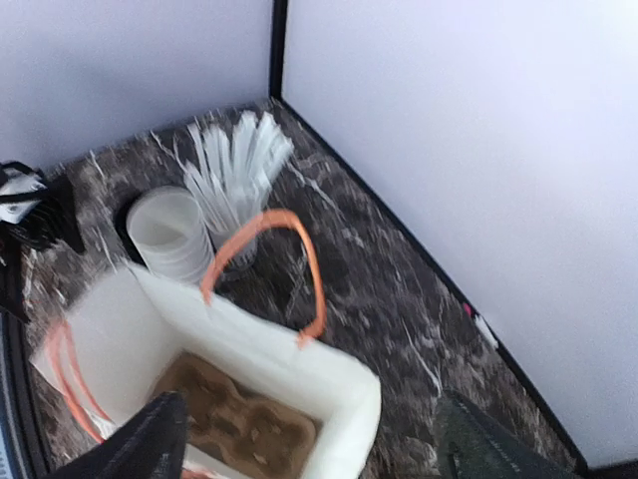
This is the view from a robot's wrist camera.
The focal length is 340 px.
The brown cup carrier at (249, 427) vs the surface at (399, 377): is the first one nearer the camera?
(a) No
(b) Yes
(b) Yes

